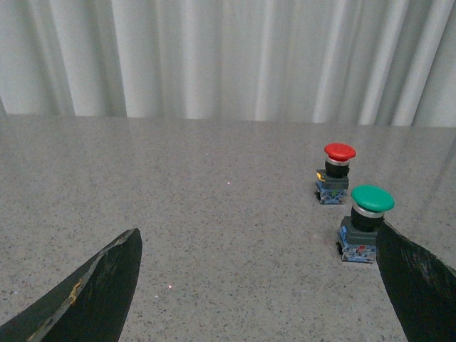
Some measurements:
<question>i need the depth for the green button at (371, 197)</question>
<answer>Maybe 26.1 cm.</answer>
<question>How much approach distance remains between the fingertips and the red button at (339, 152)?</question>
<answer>23.5 cm along the approach axis.</answer>
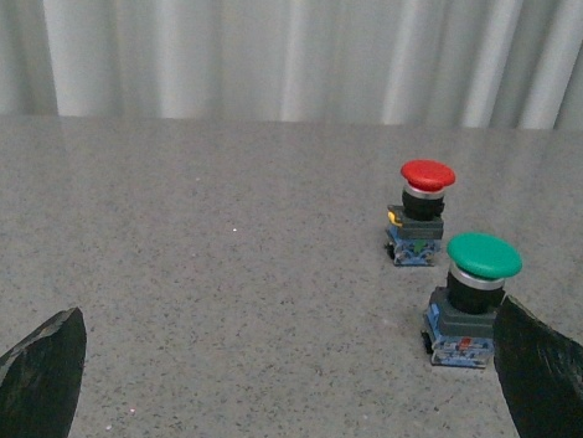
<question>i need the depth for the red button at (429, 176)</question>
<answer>Maybe 34.8 cm.</answer>
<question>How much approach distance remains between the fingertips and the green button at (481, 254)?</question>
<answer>13.7 cm along the approach axis.</answer>
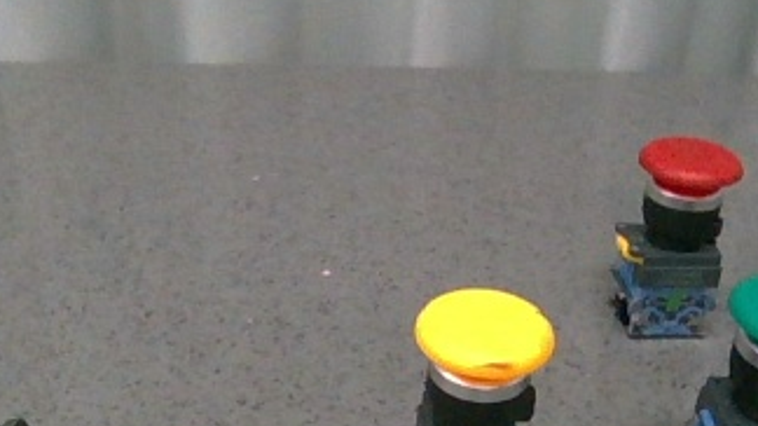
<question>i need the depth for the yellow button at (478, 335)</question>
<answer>Maybe 25.7 cm.</answer>
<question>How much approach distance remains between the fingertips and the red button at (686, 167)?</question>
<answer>23.8 cm along the approach axis.</answer>
